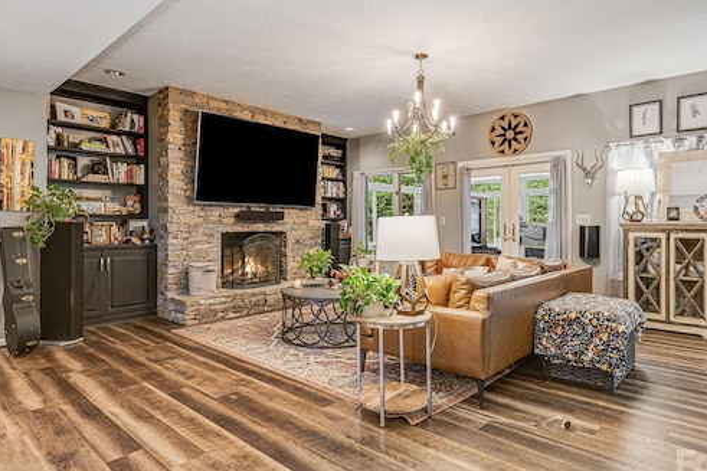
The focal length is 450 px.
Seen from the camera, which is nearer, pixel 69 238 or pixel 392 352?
pixel 392 352

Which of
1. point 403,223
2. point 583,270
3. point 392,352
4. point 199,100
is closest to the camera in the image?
point 403,223

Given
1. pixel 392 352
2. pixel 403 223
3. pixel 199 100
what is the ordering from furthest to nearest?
pixel 199 100 → pixel 392 352 → pixel 403 223

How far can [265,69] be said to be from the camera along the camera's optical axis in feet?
15.5

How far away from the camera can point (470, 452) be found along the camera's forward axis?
232 centimetres

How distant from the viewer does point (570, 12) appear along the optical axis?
3353 mm

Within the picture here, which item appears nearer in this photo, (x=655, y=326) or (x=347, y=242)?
(x=655, y=326)

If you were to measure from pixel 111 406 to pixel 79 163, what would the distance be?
11.9 feet

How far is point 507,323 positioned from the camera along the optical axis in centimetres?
309

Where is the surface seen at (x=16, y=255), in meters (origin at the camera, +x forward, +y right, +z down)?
(4.35, -3.18, 0.19)

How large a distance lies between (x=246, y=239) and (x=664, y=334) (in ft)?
16.6

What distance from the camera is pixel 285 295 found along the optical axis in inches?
177

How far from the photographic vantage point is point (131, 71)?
4.81 metres

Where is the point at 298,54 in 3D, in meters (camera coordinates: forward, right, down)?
(4.26, -0.51, -1.72)

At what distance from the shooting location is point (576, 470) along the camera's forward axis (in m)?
2.14

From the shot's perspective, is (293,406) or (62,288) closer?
(293,406)

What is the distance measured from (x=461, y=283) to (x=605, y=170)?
3.43 metres

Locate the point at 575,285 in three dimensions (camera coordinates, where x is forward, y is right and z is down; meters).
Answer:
(4.25, 2.11, 0.48)

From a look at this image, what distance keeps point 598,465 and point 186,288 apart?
4.71m

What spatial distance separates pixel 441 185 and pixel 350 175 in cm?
205

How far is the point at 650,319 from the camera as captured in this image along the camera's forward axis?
4.85 m

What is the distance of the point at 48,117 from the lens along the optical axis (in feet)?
16.7

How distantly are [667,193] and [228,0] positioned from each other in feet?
16.0
